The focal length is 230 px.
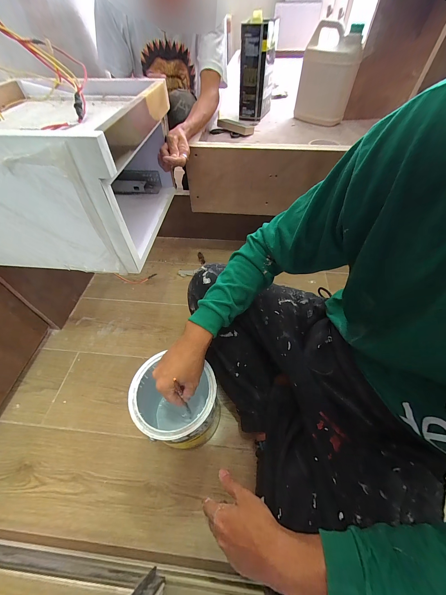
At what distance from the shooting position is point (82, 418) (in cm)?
59.3

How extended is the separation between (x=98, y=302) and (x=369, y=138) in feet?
2.794

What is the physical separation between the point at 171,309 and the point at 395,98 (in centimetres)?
102.7

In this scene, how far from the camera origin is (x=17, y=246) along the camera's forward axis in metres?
0.459

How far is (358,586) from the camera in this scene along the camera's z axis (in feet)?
0.788

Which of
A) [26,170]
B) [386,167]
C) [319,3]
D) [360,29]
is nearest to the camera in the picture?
[386,167]

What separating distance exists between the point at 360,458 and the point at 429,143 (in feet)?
1.428

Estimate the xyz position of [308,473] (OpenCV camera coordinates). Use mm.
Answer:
(137, 282, 373)

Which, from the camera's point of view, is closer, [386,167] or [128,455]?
[386,167]

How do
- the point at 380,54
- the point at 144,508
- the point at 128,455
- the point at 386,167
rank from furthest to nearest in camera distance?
the point at 380,54 → the point at 128,455 → the point at 144,508 → the point at 386,167

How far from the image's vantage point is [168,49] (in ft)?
2.302

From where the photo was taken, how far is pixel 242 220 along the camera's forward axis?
2.761ft

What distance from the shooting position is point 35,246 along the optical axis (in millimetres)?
454

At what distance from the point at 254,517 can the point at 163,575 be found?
20.3 centimetres

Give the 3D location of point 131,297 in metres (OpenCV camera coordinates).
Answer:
(-0.328, 0.001, 0.832)

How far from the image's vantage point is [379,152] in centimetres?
21.3

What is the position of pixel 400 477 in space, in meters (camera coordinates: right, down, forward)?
(0.280, 0.284, 0.367)

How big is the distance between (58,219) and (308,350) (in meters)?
0.532

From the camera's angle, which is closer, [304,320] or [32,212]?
[32,212]

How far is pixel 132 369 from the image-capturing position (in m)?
0.671

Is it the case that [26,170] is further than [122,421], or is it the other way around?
[122,421]

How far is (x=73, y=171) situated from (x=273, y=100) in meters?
1.012

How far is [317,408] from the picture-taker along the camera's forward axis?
43.6cm
